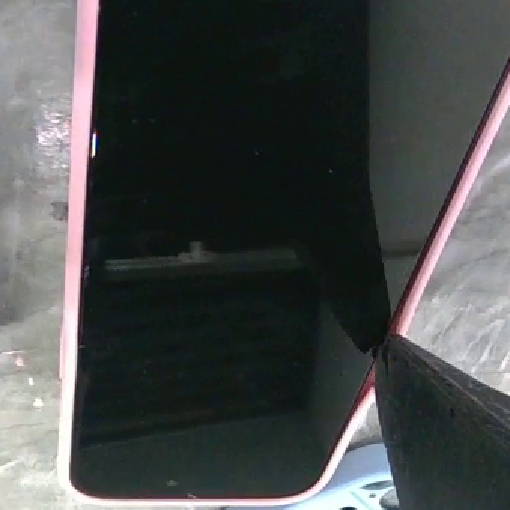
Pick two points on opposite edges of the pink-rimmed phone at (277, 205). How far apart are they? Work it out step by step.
Real size ≈ 7.7 cm
Opposite edges: (70, 195), (457, 215)
Size in the image = sqrt((457 - 70)^2 + (215 - 195)^2) = 388 px
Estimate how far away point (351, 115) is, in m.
0.12
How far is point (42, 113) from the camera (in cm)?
12.4
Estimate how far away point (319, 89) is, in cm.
11.3
